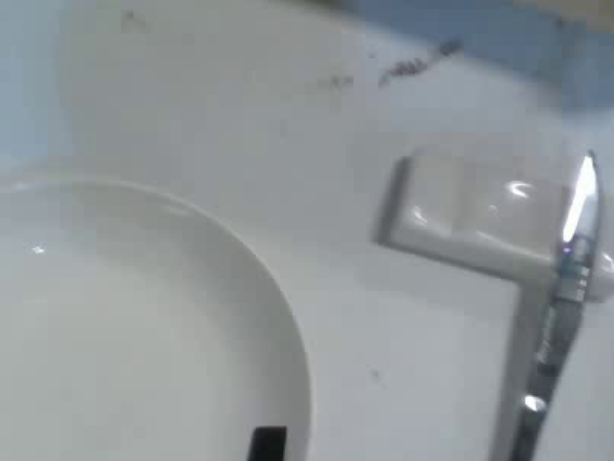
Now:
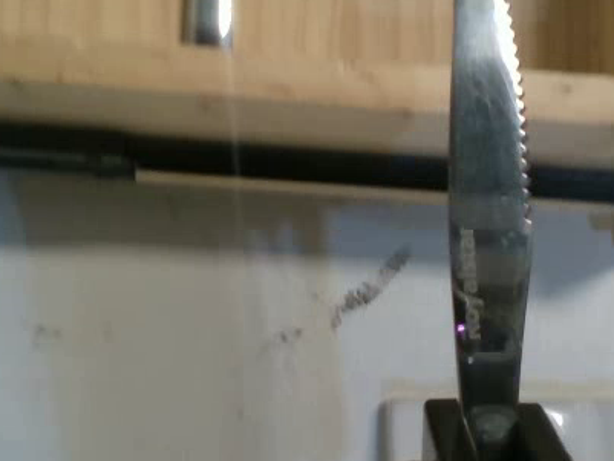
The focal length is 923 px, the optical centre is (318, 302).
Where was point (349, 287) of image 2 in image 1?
[402, 57]
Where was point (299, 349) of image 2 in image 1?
[346, 95]
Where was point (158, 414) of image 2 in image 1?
[212, 112]
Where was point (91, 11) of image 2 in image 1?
out of view
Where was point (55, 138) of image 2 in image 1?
out of view
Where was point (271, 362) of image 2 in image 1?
[320, 98]
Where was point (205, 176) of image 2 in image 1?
out of view
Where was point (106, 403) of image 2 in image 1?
[169, 90]
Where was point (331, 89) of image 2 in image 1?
out of view
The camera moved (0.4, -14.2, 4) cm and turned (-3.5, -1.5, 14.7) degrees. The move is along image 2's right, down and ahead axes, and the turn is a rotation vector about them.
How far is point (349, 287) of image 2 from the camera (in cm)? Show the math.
Match in image 1: (402, 57)
Lens distortion: small
With the camera's turn undone = (402, 57) rotated by (3.5, 1.5, -14.7) degrees = (354, -21)
Shift in y = -21 - 287 = -308 px
Pixels from centre = -21 - 302 = -323 px
Depth = (focal length * move down - pixels from centre * move ahead) / shift = (923 * (-14.2) - (-323) * 4) / (-308) = (-13106.6 - (-1292)) / (-308) = -11814.6 / (-308) = 38.4 cm
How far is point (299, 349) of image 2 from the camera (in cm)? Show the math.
Match in image 1: (346, 95)
Lens distortion: small
With the camera's turn undone = (346, 95) rotated by (3.5, 1.5, -14.7) degrees = (309, 32)
Shift in y = 32 - 349 = -317 px
Pixels from centre = 32 - 302 = -270 px
Depth = (focal length * move down - pixels from centre * move ahead) / shift = (923 * (-14.2) - (-270) * 4) / (-317) = (-13106.6 - (-1080)) / (-317) = -12026.6 / (-317) = 37.9 cm
